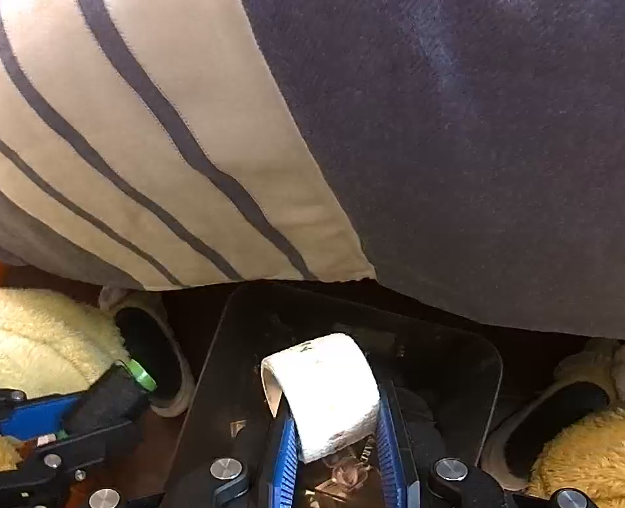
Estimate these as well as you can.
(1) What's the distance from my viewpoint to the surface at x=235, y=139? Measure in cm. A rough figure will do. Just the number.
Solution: 13
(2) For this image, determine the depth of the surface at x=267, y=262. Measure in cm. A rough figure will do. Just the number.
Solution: 24
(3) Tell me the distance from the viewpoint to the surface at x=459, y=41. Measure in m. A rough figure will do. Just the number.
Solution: 0.07
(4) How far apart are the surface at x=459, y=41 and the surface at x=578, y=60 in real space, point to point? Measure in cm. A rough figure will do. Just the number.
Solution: 3
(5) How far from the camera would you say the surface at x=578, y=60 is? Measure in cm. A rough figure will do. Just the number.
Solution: 6
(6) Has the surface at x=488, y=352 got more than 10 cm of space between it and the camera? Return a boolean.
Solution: True
